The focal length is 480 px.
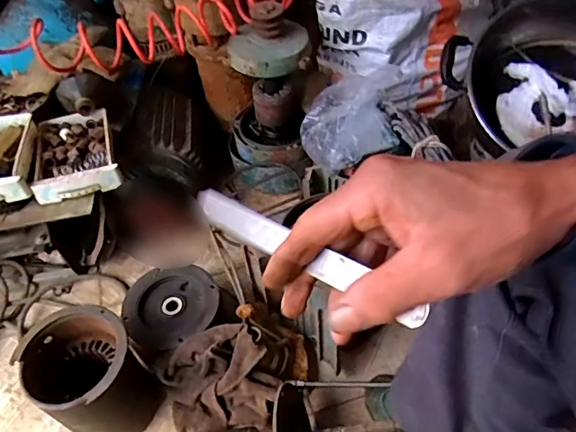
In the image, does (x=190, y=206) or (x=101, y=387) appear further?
(x=190, y=206)

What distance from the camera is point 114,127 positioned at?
0.879 m

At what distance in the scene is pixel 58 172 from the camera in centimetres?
74.5

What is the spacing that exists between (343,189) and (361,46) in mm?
777

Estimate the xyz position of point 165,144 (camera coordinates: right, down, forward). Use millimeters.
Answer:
(-231, -136, 909)

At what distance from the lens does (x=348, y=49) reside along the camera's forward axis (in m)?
0.955

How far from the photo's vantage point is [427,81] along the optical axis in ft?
3.345

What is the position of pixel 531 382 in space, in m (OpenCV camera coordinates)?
(0.219, 0.150, 0.435)

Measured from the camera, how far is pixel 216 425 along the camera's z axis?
72.0 centimetres

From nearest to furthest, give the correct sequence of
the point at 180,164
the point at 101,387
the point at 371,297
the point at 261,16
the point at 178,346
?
the point at 371,297, the point at 101,387, the point at 178,346, the point at 261,16, the point at 180,164

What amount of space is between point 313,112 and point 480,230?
68.9 centimetres

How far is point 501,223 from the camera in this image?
20.9 cm

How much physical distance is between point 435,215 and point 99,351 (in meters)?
0.610

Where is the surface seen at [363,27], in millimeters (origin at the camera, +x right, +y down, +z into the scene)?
(142, -358, 915)

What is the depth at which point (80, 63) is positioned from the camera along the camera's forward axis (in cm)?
85.1

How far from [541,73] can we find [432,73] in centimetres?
20.8

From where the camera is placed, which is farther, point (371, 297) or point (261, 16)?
point (261, 16)

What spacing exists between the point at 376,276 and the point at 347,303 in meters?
0.020

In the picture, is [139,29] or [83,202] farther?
[139,29]

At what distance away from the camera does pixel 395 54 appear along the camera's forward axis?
3.113 ft

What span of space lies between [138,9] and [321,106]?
1.468 feet

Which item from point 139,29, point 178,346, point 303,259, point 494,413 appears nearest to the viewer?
point 303,259

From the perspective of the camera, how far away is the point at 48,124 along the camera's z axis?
2.748 ft
